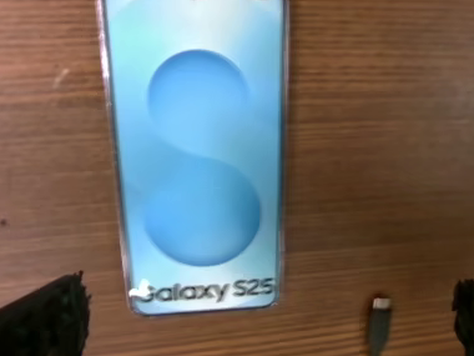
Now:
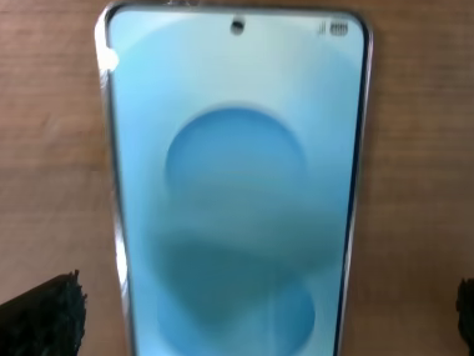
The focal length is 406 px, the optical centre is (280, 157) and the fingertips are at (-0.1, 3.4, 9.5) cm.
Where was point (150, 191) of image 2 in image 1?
[137, 115]
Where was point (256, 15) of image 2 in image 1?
out of view
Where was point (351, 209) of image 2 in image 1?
[283, 125]
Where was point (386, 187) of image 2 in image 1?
[308, 112]
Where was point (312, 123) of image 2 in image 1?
[250, 62]
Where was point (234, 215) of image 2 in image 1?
[198, 131]
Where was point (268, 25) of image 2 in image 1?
out of view
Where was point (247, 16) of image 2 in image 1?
out of view
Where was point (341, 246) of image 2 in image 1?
[277, 152]
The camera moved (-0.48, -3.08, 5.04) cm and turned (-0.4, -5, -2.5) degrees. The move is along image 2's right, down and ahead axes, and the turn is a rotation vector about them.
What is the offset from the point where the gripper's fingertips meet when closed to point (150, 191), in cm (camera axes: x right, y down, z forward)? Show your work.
Same point in image 1: (137, 115)
Lens distortion: small
Without the rotation = (137, 115) rotated by (0.4, 5, 2.5) degrees = (178, 108)
Parallax in y = 108 - 191 = -83 px
Pixels from centre = 108 - 157 = -49 px
Depth = (focal length * move down - pixels from centre * move ahead) / parallax = (406 * (-3.08) - (-49) * 5.04) / (-83) = (-1250.48 - (-246.96)) / (-83) = -1003.52 / (-83) = 12.1 cm
Right of the camera = (x - centre x) * depth / focal length = (150 - 280) * 12.1 / 406 = -3.9 cm
Down from the camera = (y - centre y) * depth / focal length = (191 - 157) * 12.1 / 406 = 1.0 cm
From the fingertips = (right, down, depth) - fingertips = (-3.9, 1.0, 12.1) - (-0.1, 3.4, 9.5) = (-3.8, -2.4, 2.6) cm
Between the fingers? no
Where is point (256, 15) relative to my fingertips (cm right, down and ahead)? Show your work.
Same point in image 1: out of view, so can't triangulate
Estimated depth ≈ 10.5 cm
Right of the camera = (x - centre x) * depth / focal length = (256 - 280) * 10.5 / 406 = -0.6 cm
Down from the camera = (y - centre y) * depth / focal length = (15 - 157) * 10.5 / 406 = -3.7 cm
From the fingertips = (right, down, depth) - fingertips = (-0.6, -3.7, 10.5) - (-0.1, 3.4, 9.5) = (-0.5, -7.1, 1.0) cm
Between the fingers? no
